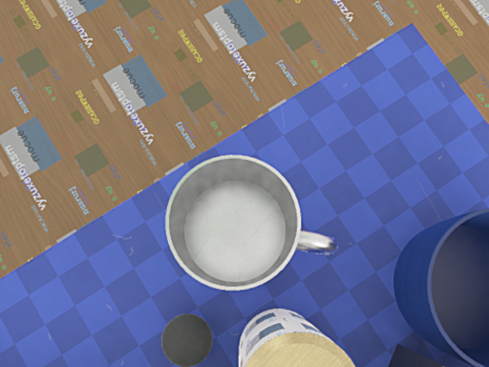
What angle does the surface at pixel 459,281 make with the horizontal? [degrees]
approx. 0°
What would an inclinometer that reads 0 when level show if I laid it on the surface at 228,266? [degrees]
approx. 0°
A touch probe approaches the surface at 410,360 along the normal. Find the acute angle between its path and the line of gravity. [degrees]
approx. 90°
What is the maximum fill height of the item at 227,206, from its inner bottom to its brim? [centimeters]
approx. 6.8 centimetres
